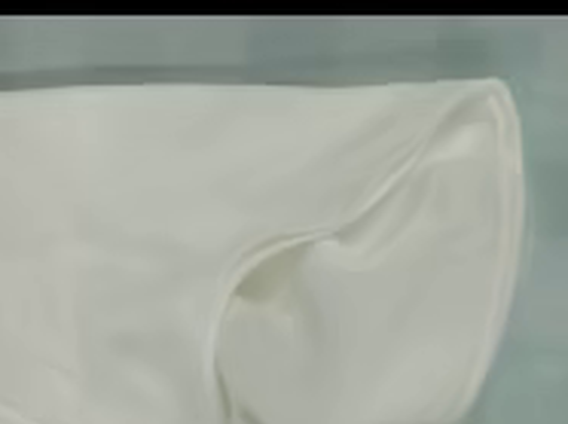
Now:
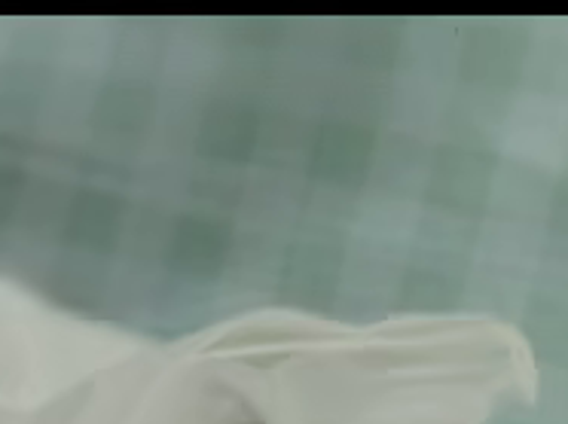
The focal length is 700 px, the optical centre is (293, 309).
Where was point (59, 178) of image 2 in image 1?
out of view
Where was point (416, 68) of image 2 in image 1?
out of view
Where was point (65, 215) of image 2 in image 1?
out of view
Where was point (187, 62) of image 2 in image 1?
out of view
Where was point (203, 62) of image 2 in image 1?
out of view
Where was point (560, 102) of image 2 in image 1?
out of view
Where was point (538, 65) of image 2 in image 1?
out of view
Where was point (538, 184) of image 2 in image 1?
out of view
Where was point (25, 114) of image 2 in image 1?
out of view
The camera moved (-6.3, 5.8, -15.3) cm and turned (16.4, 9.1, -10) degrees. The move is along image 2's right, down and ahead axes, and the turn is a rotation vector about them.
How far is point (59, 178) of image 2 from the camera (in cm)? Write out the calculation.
Same point in image 1: out of view, so can't triangulate
Depth by eye ≈ 48.8 cm
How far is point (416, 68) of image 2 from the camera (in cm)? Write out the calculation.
Same point in image 1: out of view, so can't triangulate
Depth by eye ≈ 45.0 cm
